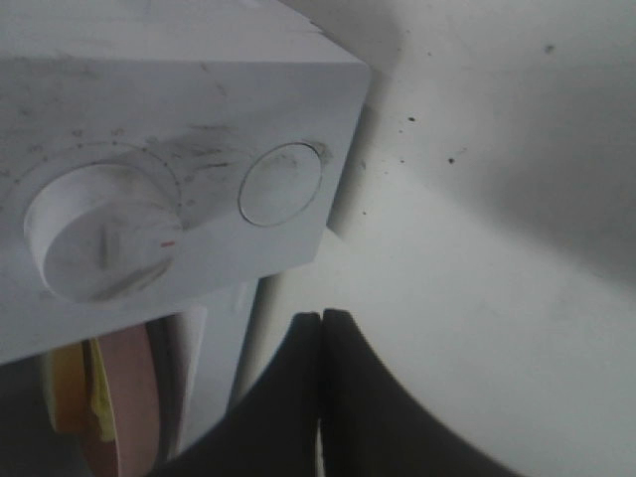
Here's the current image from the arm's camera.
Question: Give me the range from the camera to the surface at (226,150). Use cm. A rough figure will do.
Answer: roughly 16 centimetres

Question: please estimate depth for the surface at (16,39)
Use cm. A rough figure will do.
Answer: roughly 12 centimetres

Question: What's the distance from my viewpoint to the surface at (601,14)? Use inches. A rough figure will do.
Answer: roughly 5 inches

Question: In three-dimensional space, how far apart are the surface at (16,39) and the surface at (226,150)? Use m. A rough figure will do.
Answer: roughly 0.06 metres

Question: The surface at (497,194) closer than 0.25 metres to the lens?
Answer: yes

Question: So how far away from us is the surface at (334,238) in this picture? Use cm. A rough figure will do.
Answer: roughly 24 centimetres

